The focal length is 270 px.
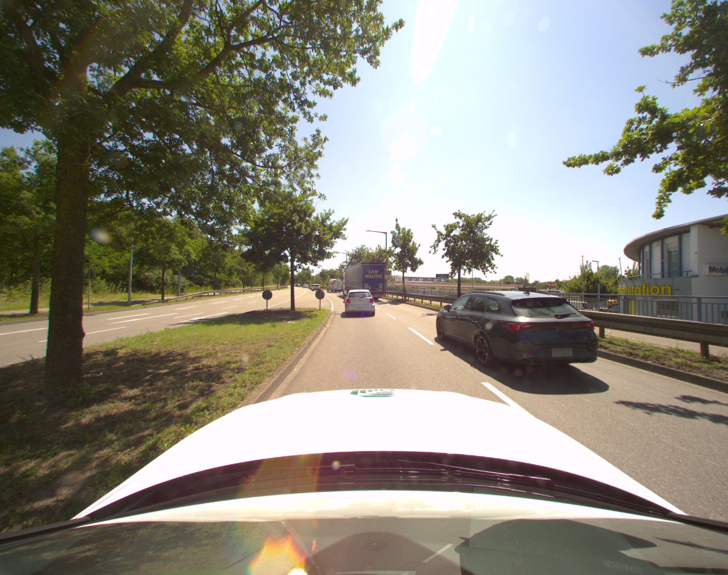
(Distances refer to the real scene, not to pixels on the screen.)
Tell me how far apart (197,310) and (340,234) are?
12277 mm

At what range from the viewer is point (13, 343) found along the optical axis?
27.7 ft

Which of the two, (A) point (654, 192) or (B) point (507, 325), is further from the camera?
(A) point (654, 192)

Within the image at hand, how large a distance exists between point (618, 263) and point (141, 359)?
133 ft

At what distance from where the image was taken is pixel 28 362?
575cm

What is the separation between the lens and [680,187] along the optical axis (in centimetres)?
570

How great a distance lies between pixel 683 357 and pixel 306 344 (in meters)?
7.36

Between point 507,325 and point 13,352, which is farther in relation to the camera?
point 13,352

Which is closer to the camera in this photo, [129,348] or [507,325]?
[507,325]

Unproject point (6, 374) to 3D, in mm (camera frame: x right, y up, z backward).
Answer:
(-5903, -1428, -4428)

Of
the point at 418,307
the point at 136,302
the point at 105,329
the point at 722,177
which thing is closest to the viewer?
the point at 722,177

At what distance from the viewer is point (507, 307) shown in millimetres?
4822

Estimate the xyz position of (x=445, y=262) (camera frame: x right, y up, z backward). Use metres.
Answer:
(4.75, 1.44, -16.86)

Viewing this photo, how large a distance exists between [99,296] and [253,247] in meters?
20.8

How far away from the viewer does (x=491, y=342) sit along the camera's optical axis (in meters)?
4.94

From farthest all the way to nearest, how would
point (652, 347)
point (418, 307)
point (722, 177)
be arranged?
point (418, 307) → point (652, 347) → point (722, 177)

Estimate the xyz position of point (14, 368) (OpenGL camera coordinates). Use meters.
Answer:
(-6.30, -1.44, -4.84)

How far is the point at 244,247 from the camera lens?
7.10 m

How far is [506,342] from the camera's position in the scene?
4.59 metres

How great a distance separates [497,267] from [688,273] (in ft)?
35.7

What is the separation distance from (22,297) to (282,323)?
25930 millimetres

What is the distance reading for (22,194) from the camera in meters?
4.26

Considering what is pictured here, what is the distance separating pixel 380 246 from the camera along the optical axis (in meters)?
42.3
